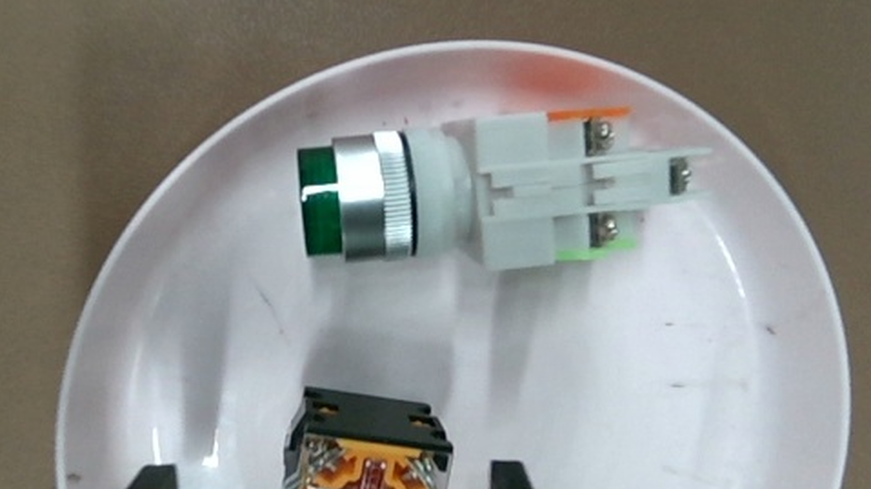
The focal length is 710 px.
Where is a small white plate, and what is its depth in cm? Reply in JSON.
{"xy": [662, 380], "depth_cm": 18.2}
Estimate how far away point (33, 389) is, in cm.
16.6
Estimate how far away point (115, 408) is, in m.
0.163
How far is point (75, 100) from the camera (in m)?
0.160
